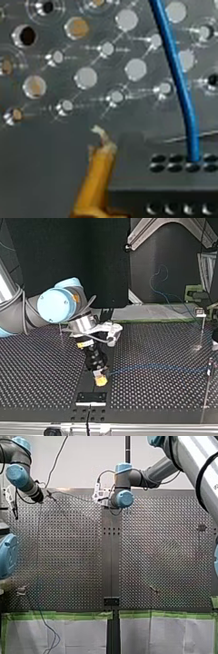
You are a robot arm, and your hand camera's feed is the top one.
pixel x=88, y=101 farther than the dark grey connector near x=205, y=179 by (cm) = 11.2
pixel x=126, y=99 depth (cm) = 22.9
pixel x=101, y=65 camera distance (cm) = 22.8
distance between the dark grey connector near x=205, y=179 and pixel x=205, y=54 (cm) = 11.5
